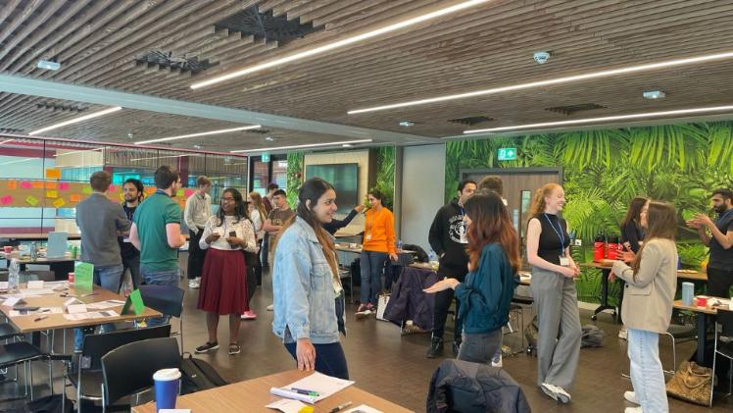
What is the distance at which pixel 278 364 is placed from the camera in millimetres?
4938

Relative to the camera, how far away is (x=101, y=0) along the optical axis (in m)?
3.68

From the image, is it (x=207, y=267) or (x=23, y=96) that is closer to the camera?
(x=207, y=267)

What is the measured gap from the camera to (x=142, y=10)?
376 cm

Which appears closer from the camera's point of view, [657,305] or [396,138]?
[657,305]

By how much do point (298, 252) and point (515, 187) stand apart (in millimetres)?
7701

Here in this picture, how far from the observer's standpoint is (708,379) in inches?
168

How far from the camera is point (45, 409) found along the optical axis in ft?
10.2

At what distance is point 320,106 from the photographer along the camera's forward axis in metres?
7.18

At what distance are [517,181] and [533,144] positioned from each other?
27.7 inches

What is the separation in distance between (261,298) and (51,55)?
4.37 meters

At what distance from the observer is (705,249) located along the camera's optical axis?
7.23m

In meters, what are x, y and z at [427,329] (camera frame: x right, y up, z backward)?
(0.66, -1.31, -5.78)

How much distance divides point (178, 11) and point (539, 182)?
22.7 feet

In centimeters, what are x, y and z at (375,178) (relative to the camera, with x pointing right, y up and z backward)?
(21, 65, -1236)

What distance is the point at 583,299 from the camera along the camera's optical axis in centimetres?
842

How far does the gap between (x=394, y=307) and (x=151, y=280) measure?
104 inches

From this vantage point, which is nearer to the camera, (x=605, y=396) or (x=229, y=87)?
(x=605, y=396)

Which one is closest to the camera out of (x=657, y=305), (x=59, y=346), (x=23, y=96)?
(x=657, y=305)

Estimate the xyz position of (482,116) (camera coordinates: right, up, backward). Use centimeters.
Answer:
(166, 128, -769)

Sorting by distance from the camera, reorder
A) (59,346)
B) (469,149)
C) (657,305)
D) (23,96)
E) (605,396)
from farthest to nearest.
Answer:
1. (469,149)
2. (23,96)
3. (59,346)
4. (605,396)
5. (657,305)

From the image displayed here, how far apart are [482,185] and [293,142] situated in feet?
26.7

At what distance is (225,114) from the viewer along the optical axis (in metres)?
7.70
